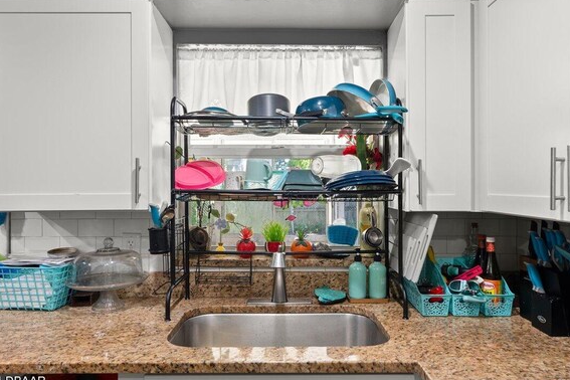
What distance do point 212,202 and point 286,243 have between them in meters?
0.42

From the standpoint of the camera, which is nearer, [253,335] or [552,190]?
[552,190]

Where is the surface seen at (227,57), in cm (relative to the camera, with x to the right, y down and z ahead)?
(-29, -67, 209)

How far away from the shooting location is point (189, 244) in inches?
77.8

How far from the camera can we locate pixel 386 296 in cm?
185

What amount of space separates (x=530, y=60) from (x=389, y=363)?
1.06 meters

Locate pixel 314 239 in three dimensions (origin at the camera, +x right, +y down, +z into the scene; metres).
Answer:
(0.15, 0.25, 2.10)

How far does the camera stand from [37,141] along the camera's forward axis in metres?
1.67

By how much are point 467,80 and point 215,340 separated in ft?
4.91

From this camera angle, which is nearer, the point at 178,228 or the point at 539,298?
the point at 539,298

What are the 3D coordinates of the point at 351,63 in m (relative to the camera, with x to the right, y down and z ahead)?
(0.33, -0.64, 2.09)

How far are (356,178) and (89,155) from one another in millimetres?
1068

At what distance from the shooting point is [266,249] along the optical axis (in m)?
2.05

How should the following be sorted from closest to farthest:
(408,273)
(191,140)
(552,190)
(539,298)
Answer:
(552,190) → (539,298) → (408,273) → (191,140)

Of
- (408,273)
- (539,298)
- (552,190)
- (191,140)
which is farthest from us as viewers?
(191,140)

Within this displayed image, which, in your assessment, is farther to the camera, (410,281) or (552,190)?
(410,281)

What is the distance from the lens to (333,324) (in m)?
1.79

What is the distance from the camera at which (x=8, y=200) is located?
167cm

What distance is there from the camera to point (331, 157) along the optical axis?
1.88m

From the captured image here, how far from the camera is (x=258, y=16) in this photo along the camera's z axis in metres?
1.92

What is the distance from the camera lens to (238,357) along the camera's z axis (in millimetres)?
1295

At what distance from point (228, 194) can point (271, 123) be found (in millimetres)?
349

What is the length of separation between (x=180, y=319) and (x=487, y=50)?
1590 millimetres
